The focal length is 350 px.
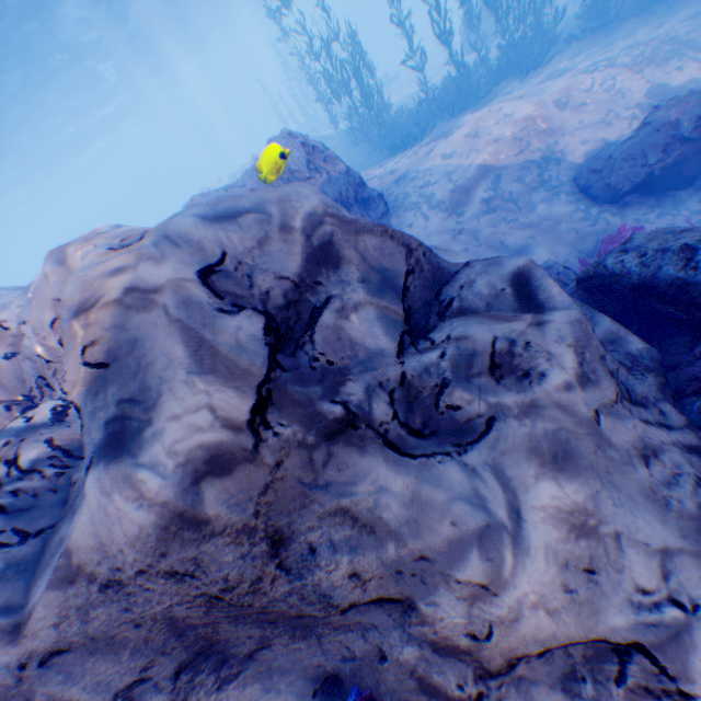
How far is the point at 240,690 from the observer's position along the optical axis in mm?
2443

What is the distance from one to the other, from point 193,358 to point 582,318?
284 cm

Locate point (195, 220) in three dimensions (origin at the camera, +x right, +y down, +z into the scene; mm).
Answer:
(-1175, -984, 2656)

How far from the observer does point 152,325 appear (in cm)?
224

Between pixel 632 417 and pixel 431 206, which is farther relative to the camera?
pixel 431 206

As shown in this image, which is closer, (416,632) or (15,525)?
(416,632)

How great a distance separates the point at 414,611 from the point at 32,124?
39.6m

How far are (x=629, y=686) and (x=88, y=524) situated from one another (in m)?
3.09

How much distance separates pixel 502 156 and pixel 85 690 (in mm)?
11135

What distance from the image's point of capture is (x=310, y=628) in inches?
95.3

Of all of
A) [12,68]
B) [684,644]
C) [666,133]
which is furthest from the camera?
[12,68]

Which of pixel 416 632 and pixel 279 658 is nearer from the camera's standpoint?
pixel 416 632

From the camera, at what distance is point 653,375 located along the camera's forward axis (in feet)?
10.3

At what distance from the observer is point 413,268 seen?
3.05 m

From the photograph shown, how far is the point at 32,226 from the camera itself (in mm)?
65250

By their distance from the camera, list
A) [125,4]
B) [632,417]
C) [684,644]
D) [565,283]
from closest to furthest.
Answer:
[684,644]
[632,417]
[565,283]
[125,4]

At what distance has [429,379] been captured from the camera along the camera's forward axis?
2504mm

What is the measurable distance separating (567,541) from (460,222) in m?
7.54

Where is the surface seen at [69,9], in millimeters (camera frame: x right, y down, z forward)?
(-14328, -17400, 17875)

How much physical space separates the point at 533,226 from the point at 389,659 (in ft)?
26.7

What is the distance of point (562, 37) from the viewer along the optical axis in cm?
1408

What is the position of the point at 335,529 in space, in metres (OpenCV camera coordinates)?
(-0.08, 1.02, 1.99)

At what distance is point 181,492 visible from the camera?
190 cm
